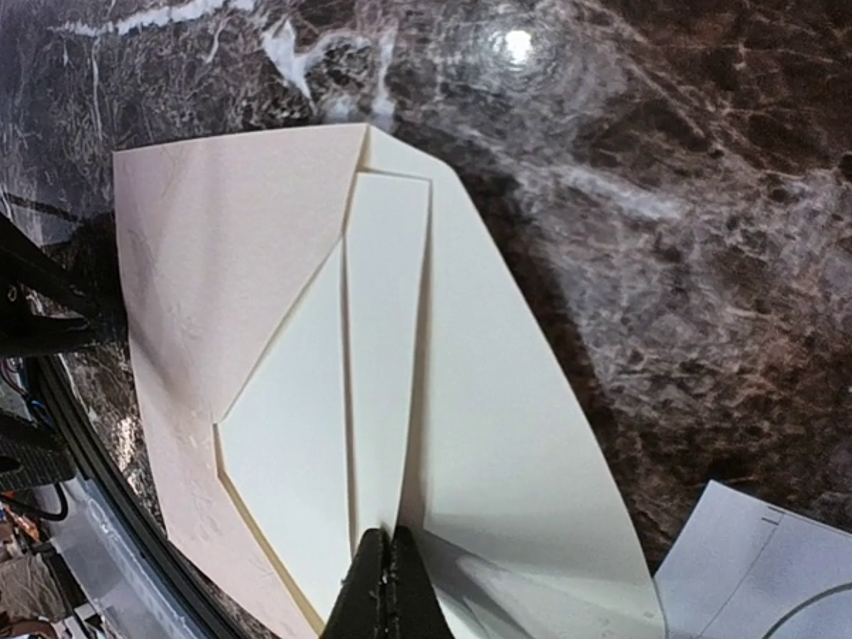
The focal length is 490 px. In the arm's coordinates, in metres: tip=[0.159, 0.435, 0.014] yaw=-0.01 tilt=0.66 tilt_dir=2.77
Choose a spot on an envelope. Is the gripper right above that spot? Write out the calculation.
Envelope: at (349, 373)
Spot straight below the gripper: (391, 541)
Error right in the picture ~ -0.009 m
Error up in the picture ~ 0.038 m
Picture right, in the arm's axes = (cos(yaw), sin(yaw)) = (cos(-0.01), sin(-0.01)) = (1.000, -0.010)
Picture up, in the arm's axes = (-sin(yaw), cos(yaw)) = (0.010, 1.000)
Move = error right * picture right + error up * picture up = -0.009 * (1.000, -0.010) + 0.038 * (0.010, 1.000) = (-0.009, 0.038) m
New position = tip + move = (0.159, 0.435) + (-0.009, 0.038) = (0.150, 0.473) m
Length of the move = sqrt((-0.009)**2 + 0.038**2) = 0.039 m
Lined up (within 0.02 m)? 0.039 >= 0.02, so no
